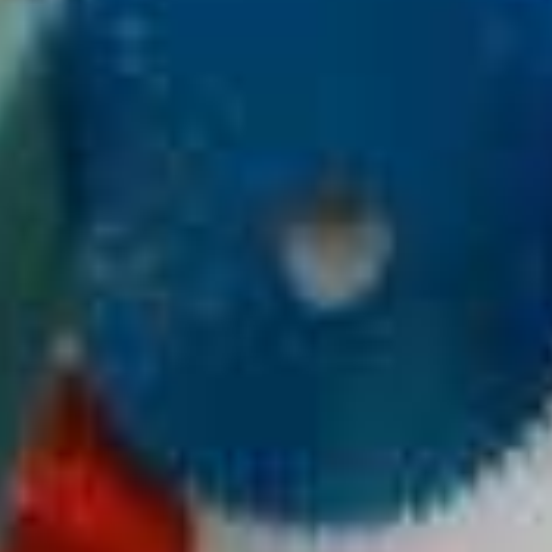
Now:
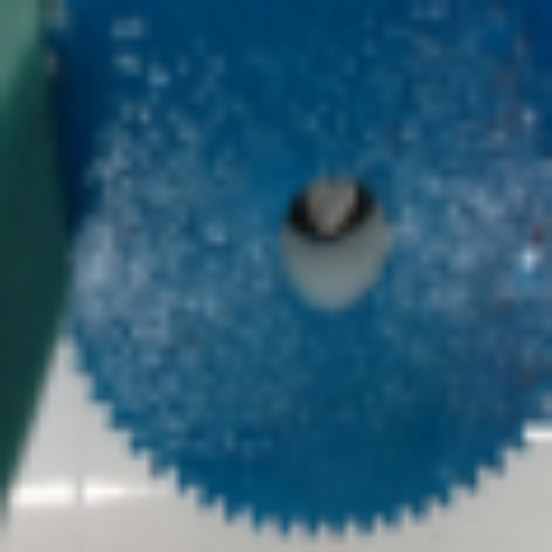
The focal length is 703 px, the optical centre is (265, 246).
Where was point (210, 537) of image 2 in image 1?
out of view
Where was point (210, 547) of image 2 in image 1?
out of view
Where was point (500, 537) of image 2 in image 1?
out of view
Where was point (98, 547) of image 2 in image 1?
out of view
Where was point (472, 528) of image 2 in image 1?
out of view
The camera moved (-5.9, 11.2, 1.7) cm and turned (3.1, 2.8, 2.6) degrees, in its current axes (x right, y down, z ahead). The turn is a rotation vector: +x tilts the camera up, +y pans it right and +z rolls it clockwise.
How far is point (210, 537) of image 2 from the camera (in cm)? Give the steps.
Same point in image 1: out of view, so can't triangulate
Depth ~ 26.6 cm
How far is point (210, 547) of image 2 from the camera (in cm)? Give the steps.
Same point in image 1: out of view, so can't triangulate
Depth ~ 26.6 cm
